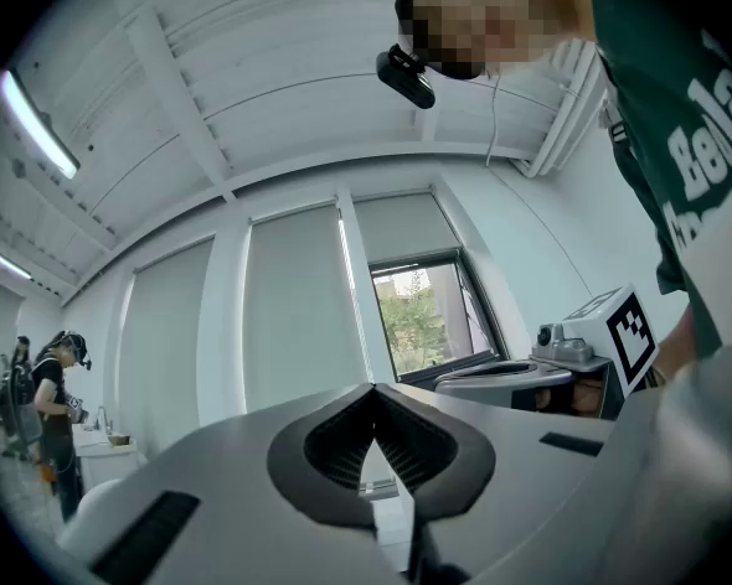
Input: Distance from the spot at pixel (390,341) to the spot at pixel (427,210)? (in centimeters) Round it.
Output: 108 cm
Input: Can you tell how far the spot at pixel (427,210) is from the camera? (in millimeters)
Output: 1414 mm
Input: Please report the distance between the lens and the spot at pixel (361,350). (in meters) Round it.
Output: 0.99 m
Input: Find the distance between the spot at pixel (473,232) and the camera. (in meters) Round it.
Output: 1.13 m
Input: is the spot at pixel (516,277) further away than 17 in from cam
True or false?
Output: true
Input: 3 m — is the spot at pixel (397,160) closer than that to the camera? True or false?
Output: true
